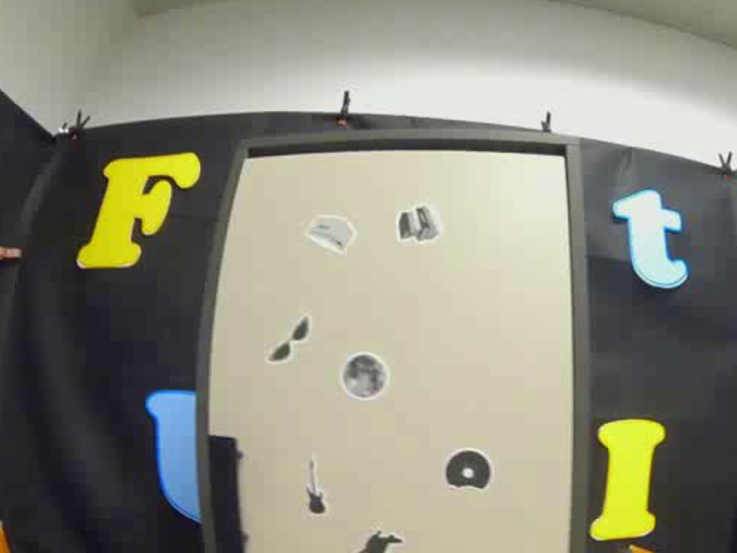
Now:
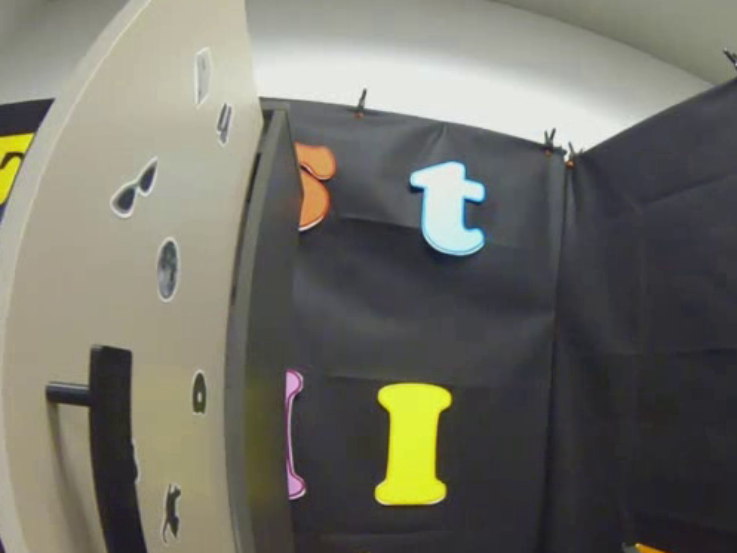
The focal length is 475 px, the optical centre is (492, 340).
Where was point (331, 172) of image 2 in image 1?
hidden
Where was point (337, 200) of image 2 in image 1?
hidden
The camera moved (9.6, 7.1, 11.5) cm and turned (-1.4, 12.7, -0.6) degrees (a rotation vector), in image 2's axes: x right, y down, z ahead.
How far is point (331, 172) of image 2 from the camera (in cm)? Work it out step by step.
Match in image 1: hidden, so can't triangulate
Depth: about 100.9 cm
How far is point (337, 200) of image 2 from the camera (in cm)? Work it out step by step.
Match in image 1: hidden, so can't triangulate
Depth: about 101.7 cm
